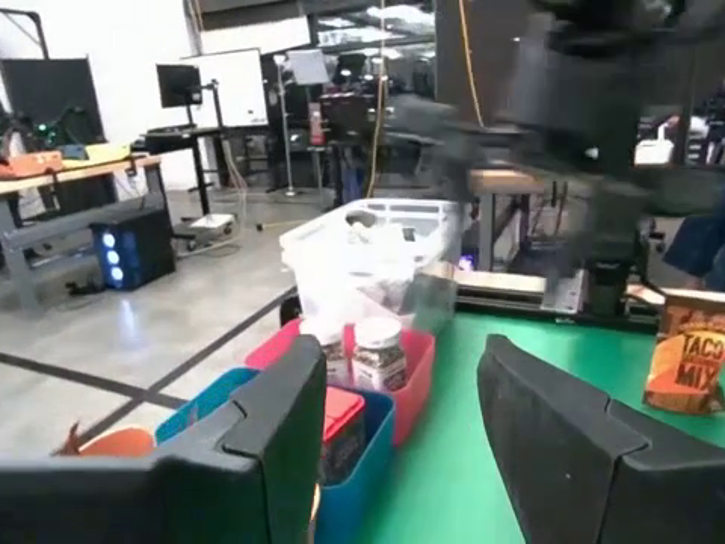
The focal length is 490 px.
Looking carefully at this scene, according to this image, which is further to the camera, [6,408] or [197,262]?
[197,262]

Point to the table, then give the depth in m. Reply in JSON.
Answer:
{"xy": [502, 370], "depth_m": 0.089}

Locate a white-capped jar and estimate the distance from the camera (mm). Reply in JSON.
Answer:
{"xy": [379, 355], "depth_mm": 468}

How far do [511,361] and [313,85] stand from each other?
15.028 feet

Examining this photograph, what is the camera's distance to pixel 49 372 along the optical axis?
2.31 m

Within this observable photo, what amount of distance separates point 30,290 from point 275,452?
11.535 feet

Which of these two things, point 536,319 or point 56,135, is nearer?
point 536,319

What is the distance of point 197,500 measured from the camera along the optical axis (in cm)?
4.0

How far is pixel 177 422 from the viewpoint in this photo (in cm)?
43.6

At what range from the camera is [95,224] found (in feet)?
10.39

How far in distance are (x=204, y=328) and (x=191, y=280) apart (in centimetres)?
82.5

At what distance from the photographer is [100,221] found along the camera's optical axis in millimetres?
3171

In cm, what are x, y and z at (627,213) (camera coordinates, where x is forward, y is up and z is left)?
(26.7, 3.2, -14.4)

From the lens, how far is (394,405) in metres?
0.44

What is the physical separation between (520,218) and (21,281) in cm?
297.1

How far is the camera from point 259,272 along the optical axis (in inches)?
137.15

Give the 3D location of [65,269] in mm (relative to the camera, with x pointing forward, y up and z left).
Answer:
(3155, 15, 1945)

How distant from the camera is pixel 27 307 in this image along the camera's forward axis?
9.606 ft

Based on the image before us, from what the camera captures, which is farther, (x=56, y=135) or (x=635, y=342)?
(x=56, y=135)
